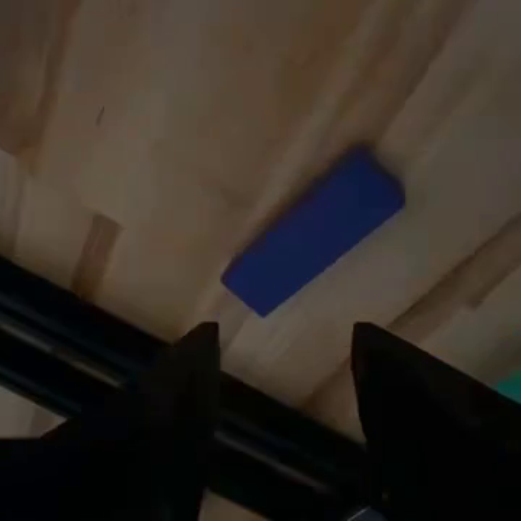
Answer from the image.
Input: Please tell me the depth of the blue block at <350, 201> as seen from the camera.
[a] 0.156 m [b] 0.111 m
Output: a
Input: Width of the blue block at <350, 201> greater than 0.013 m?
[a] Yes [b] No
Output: a
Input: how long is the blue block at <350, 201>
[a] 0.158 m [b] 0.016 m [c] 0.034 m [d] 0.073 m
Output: d
